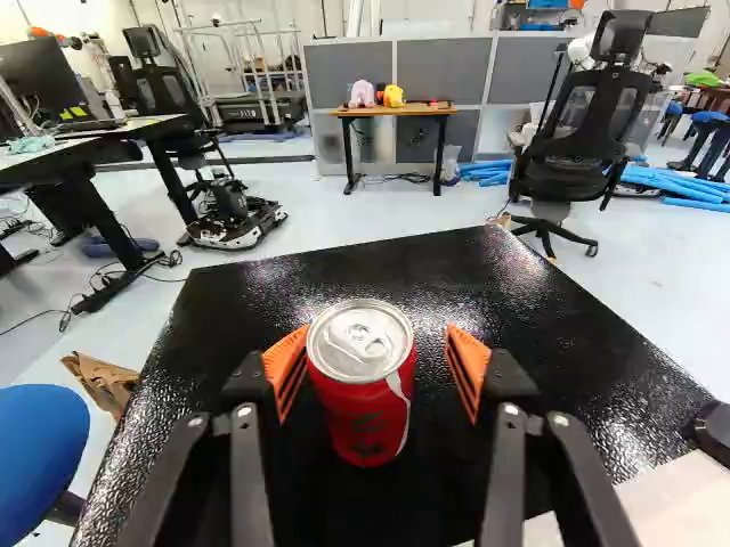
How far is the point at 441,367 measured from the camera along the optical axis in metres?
0.237

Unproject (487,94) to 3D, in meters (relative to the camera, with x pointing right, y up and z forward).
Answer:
(1.031, 1.762, 2.481)

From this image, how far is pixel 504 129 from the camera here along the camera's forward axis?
104.54 inches

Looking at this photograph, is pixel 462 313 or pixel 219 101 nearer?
pixel 462 313

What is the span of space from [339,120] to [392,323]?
3136 mm

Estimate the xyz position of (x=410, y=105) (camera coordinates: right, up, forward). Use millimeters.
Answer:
(299, 1556, 2341)

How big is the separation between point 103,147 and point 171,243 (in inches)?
32.14

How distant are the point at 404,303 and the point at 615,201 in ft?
9.942

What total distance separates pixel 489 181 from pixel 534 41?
3.731 feet

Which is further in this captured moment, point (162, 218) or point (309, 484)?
point (162, 218)

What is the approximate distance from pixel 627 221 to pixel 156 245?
3.515m

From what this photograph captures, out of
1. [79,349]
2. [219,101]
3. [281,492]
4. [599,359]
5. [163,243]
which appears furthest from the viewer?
[219,101]

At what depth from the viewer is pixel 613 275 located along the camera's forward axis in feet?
5.190

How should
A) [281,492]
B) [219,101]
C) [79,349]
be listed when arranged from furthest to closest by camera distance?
[219,101]
[79,349]
[281,492]

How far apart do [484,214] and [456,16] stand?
18.808ft

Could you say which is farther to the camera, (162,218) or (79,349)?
(162,218)

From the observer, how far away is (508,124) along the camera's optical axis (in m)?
2.628

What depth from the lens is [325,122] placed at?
2.779 metres

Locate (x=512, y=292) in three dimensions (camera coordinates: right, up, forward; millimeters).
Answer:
(156, -8, 310)

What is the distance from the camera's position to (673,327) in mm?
1265

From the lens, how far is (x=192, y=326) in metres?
0.284

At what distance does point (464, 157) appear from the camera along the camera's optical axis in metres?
2.844

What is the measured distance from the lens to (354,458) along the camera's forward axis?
17.4 centimetres
